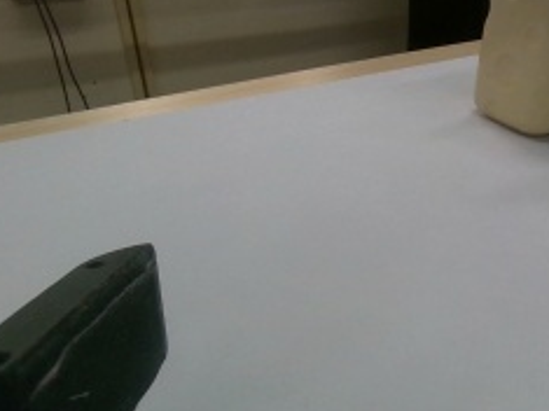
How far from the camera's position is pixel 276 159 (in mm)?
367

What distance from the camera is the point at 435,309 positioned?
0.760 feet

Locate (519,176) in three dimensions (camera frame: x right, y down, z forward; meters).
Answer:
(0.170, -0.021, 0.333)

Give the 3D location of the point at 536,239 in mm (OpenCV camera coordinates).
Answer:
(150, 19, 272)

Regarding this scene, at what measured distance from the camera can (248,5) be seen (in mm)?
1578

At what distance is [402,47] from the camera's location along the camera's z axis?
6.248 feet

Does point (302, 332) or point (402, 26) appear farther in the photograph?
point (402, 26)

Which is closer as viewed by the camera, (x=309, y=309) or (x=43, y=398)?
(x=43, y=398)

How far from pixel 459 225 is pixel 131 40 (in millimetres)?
1362

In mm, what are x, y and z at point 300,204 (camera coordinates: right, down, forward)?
(17, -1, 316)

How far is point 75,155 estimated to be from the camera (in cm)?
38.5

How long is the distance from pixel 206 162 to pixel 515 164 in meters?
0.220

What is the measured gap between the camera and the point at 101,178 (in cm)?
35.4

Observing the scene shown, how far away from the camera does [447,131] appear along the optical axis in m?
0.397

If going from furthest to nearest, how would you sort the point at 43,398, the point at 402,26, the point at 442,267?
the point at 402,26 > the point at 442,267 > the point at 43,398

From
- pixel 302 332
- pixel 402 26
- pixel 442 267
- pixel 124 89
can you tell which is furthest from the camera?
pixel 402 26

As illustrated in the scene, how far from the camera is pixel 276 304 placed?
0.242 metres

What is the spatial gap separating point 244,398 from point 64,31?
4.533 ft

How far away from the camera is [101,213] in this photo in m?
0.319

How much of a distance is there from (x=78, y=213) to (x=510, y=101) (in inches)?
12.53

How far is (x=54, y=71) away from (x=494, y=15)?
1.272m

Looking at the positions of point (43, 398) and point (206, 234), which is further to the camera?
point (206, 234)

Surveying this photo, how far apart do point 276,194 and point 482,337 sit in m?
0.158
